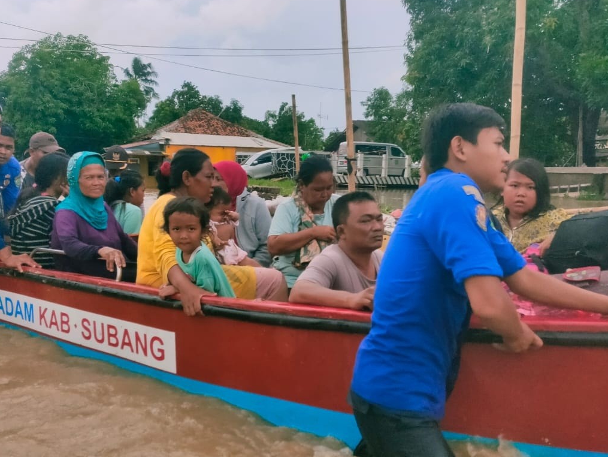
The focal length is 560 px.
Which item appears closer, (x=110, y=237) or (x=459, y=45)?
(x=110, y=237)

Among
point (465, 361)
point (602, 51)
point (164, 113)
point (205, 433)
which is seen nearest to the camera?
point (465, 361)

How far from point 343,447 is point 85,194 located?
244cm

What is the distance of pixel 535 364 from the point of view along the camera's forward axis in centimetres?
204

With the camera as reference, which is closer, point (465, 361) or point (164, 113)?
point (465, 361)

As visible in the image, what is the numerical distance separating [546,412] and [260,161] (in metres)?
23.5

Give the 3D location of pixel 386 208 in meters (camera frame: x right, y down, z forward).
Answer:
(2.01, -0.49, 13.84)

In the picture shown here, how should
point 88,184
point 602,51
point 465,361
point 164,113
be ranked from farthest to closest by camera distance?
1. point 164,113
2. point 602,51
3. point 88,184
4. point 465,361

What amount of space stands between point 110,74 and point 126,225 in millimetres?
30000

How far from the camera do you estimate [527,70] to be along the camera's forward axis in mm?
19316

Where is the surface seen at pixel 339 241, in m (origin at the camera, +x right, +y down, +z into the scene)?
(0.16, 0.06, 2.63)

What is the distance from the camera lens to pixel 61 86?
26725 mm

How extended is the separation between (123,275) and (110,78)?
100 ft

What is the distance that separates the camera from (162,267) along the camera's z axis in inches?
117

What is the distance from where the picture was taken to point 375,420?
1.80 m

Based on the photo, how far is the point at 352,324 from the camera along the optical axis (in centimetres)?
228

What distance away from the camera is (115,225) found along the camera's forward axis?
13.5ft

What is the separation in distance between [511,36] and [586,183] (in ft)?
16.8

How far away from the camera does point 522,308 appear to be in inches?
86.7

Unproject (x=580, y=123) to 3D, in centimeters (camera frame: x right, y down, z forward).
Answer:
(972, -366, 2009)

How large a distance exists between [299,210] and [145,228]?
95 centimetres

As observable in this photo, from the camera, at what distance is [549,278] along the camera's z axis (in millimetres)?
1800

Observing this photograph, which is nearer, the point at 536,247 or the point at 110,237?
the point at 536,247
